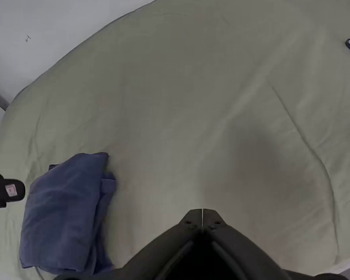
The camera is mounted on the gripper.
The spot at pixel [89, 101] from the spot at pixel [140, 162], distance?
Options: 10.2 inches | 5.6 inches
10.2 inches
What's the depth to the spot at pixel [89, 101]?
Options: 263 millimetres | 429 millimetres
429 millimetres
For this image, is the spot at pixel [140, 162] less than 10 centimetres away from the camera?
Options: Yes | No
No
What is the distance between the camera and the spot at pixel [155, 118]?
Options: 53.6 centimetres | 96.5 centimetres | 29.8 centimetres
29.8 centimetres
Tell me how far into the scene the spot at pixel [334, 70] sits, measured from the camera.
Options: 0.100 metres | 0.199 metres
0.199 metres
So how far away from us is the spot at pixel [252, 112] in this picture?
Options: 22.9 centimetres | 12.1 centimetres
22.9 centimetres
